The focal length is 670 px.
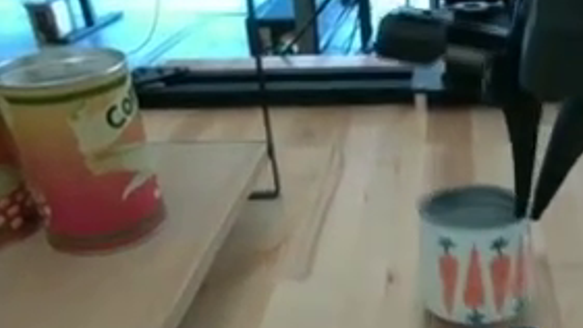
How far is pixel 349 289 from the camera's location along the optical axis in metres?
0.408

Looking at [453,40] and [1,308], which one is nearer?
[453,40]

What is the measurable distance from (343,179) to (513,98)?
0.247 metres

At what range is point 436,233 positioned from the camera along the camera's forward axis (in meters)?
0.347

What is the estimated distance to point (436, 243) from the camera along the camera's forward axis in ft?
1.144

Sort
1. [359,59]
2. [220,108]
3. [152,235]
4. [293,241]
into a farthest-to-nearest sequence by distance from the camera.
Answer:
[359,59]
[220,108]
[293,241]
[152,235]

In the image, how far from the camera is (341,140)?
0.624 metres

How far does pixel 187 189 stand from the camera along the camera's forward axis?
0.459 m

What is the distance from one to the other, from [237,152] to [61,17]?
3.630m

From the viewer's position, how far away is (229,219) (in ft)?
1.393

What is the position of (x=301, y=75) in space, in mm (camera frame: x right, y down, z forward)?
(14, -93, 752)

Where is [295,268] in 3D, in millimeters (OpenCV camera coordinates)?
(3, 68, 438)

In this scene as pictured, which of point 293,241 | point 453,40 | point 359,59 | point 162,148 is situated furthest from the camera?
point 359,59

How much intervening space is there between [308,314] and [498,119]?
337mm

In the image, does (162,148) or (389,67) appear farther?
(389,67)

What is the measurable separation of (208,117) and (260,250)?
0.888ft

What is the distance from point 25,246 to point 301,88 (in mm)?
368

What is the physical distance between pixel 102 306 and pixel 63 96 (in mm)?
103

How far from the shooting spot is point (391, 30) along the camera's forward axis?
0.316 metres

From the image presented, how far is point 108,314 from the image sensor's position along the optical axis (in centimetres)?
34.3

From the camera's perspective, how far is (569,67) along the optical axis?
0.258 m

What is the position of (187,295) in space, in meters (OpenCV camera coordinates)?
(-0.052, 0.068, 0.360)

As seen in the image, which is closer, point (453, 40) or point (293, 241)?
point (453, 40)
